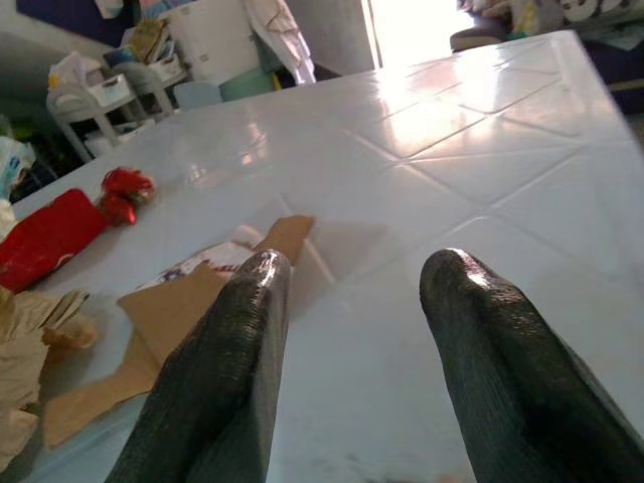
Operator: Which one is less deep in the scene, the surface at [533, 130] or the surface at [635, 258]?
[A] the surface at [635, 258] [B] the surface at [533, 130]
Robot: A
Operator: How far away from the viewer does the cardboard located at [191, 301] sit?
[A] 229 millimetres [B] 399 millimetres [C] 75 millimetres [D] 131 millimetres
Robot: A
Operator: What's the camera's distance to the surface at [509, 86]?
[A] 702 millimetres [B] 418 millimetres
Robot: B
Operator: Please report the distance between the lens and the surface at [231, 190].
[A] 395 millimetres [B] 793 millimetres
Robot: A
